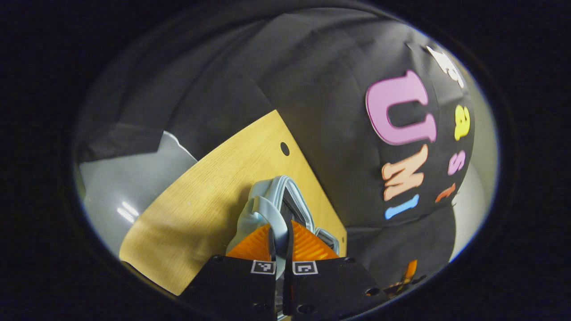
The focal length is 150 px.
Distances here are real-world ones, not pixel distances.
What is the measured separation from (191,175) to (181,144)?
745mm

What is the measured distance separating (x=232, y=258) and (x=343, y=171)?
0.634 meters

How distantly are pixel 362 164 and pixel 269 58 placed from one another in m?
0.622

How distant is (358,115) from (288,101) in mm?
270

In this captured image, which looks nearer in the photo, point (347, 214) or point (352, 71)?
point (352, 71)

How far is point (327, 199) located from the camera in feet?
2.430

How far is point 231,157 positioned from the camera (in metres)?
0.275

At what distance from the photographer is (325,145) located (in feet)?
1.868

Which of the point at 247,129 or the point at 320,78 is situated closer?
the point at 247,129

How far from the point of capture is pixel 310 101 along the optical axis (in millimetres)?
474

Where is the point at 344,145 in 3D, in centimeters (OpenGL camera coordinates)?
(24.3, 8.4, -54.4)

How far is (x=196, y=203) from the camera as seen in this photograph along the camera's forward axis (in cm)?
17.4

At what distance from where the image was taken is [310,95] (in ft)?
1.501

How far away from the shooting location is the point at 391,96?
0.354 meters

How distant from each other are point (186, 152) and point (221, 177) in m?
0.732

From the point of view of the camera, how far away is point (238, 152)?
0.975 feet

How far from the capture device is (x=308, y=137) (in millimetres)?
569

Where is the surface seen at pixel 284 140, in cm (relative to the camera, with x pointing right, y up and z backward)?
(-0.1, 9.6, -51.5)

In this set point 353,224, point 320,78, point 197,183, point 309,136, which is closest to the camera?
point 197,183

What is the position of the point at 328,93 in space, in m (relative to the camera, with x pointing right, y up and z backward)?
(0.153, 0.283, -0.434)

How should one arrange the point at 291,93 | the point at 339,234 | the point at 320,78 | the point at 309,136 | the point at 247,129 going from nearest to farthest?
1. the point at 247,129
2. the point at 320,78
3. the point at 291,93
4. the point at 309,136
5. the point at 339,234

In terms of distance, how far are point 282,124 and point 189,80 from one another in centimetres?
44.7

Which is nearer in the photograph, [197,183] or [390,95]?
[197,183]
